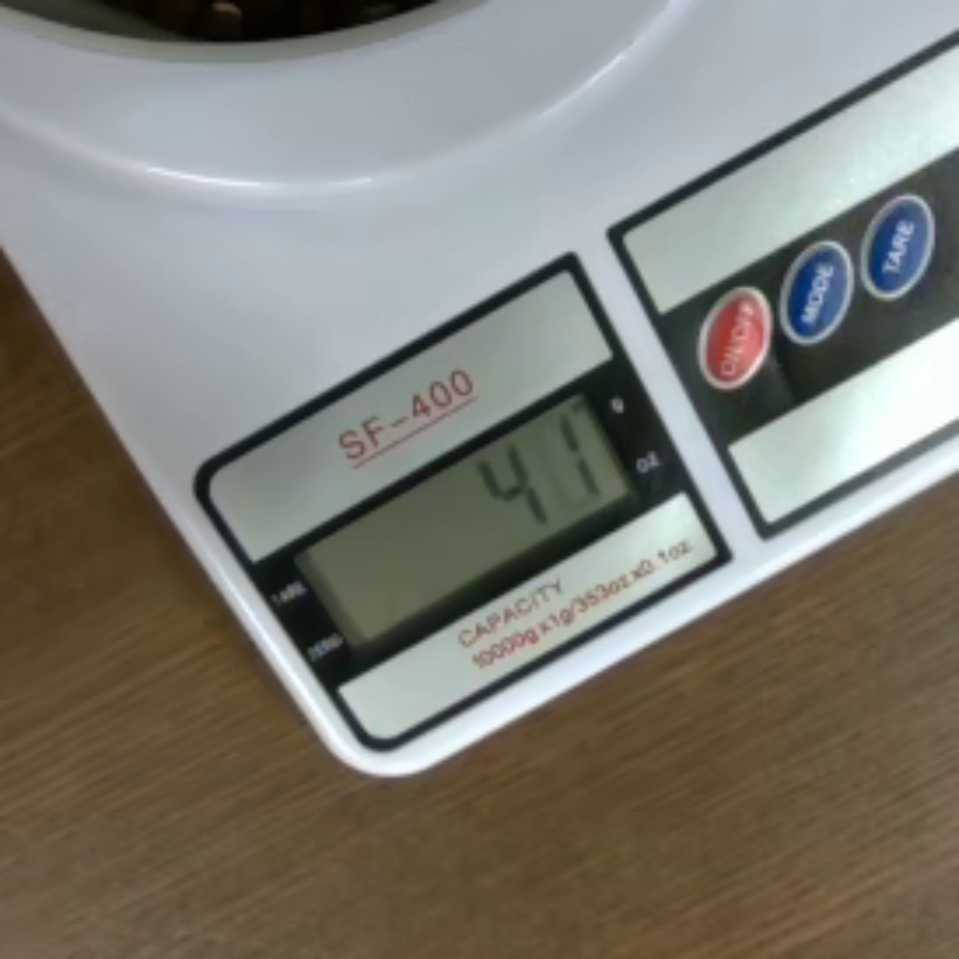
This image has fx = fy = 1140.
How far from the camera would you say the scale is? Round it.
17 cm
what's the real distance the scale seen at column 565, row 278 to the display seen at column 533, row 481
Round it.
3 cm
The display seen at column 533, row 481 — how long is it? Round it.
5 cm
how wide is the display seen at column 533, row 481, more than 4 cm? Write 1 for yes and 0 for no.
0
